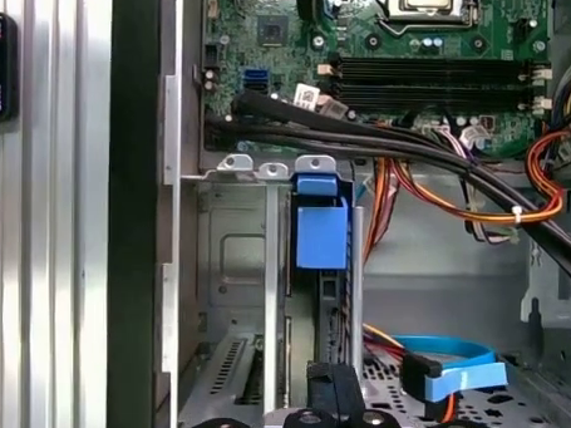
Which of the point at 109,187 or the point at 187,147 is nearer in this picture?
the point at 109,187

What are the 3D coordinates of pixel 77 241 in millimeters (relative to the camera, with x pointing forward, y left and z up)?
(377, 155, -20)

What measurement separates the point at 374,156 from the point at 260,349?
15.1 centimetres

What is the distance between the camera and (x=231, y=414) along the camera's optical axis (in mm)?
237

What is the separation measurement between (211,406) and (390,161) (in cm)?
16.4

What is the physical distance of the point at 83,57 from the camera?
0.370m

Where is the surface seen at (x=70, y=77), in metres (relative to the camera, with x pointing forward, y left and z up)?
(0.371, 0.161, 0.103)

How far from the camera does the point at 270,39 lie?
344mm

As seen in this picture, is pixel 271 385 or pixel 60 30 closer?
pixel 271 385

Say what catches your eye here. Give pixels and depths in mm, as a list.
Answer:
- disk [321,231]: 210 mm

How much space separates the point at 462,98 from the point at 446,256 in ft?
0.377

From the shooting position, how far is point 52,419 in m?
0.383

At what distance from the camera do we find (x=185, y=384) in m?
0.282

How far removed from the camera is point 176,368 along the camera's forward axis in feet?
0.675

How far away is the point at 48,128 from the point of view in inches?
14.68

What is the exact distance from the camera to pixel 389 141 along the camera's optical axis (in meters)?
0.279

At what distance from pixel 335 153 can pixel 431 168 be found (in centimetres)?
11.3

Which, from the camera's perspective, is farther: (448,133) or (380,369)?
(380,369)
